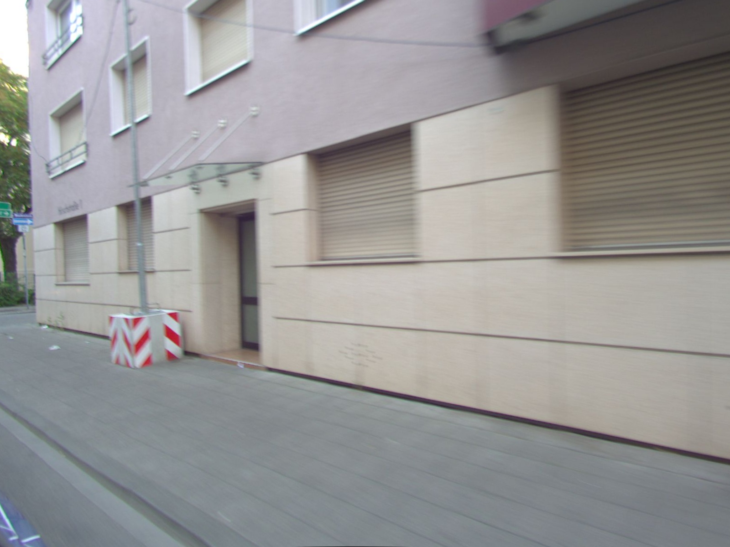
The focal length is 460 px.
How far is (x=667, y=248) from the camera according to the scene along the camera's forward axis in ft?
10.5

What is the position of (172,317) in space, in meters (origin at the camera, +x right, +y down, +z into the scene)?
(-3.10, 0.68, 7.23)

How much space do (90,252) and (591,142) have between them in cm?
1104

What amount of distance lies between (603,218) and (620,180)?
0.99ft

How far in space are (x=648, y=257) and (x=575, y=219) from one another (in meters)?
0.68

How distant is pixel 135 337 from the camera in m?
6.76

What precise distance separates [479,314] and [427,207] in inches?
43.6

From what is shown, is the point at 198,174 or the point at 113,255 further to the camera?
the point at 113,255

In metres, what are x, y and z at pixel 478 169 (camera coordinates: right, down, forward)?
(1.00, -0.89, 4.03)

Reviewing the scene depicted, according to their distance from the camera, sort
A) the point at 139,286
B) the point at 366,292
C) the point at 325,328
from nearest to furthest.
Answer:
the point at 366,292 < the point at 325,328 < the point at 139,286

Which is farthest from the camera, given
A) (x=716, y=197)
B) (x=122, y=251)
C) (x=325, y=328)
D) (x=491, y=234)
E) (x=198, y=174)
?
(x=122, y=251)

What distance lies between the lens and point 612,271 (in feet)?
11.2

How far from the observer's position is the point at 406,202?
15.9 feet

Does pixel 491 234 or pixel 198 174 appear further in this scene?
pixel 198 174

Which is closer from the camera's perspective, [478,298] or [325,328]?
[478,298]

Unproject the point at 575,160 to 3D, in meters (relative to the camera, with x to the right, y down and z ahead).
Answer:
(1.74, -0.91, 3.81)

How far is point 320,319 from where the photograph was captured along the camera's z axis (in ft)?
17.9

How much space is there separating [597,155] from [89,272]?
11193 millimetres

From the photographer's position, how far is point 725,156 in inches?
126

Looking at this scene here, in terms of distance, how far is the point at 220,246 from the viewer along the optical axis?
24.1 feet

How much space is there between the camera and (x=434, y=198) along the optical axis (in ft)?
14.3

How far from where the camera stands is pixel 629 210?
142 inches

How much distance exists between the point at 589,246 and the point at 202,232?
5609 millimetres
